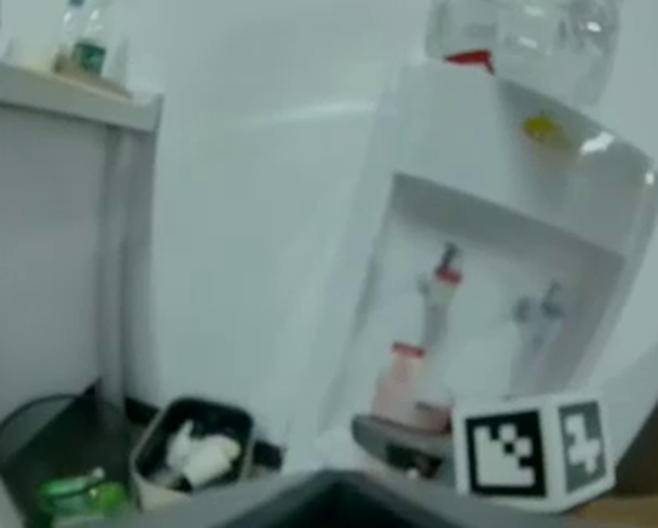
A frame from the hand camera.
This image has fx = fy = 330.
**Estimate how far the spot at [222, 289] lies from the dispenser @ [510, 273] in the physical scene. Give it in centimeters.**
52.5 cm

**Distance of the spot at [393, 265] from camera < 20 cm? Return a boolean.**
false

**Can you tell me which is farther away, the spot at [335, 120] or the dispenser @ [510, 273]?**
the spot at [335, 120]

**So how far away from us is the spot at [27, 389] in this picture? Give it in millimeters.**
435 mm

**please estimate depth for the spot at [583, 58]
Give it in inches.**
12.0 in

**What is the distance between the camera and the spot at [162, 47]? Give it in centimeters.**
57.2 cm

